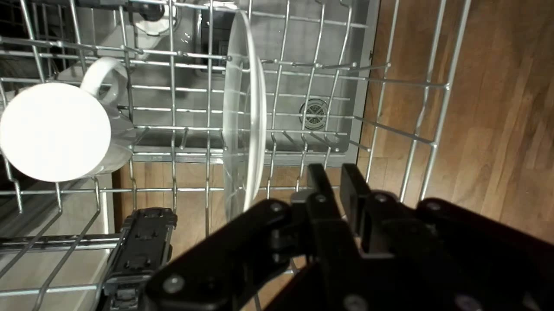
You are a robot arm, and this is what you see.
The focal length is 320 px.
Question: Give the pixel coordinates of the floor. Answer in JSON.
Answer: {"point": [502, 130]}

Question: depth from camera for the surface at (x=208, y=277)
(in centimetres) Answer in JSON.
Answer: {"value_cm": 8.6}

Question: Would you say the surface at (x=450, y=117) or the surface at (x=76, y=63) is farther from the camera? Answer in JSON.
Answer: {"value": "surface at (x=450, y=117)"}

